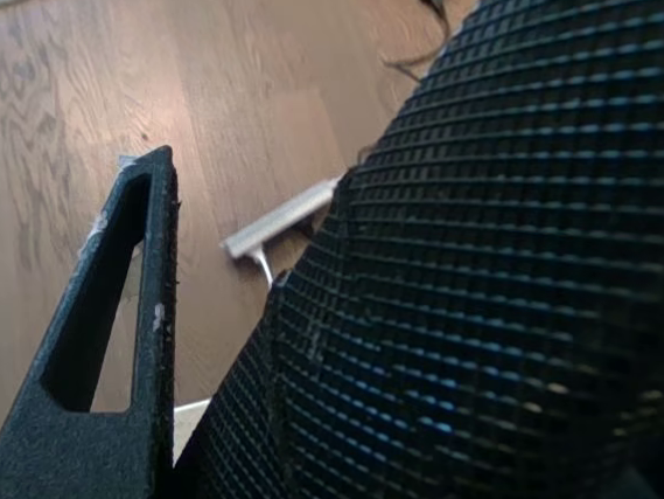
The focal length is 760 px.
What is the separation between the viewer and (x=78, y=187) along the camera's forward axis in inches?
56.92

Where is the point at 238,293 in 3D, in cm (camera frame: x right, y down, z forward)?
(-17.7, 8.0, 136.7)

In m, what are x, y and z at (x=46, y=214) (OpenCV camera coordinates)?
(-0.575, -0.070, 1.425)

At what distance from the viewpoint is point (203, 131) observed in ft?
4.875

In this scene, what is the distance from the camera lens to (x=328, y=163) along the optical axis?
145.1cm

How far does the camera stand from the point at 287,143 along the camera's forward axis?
4.826ft

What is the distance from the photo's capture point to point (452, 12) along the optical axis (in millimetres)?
1562

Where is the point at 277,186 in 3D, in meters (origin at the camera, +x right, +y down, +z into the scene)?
(-0.112, -0.123, 1.440)

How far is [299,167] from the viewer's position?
1.453m

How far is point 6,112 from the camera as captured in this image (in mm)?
1509

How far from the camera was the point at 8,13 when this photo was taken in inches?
63.10

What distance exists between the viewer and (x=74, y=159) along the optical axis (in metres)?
1.467
